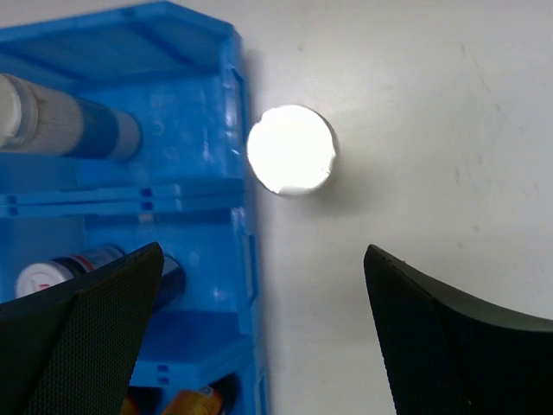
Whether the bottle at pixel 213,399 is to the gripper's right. nope
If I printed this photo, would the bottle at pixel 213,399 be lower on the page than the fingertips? Yep.
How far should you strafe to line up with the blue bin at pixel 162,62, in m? Estimate: 0.115 m to the left.
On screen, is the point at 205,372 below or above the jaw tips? In the photo, the point at 205,372 is below the jaw tips.
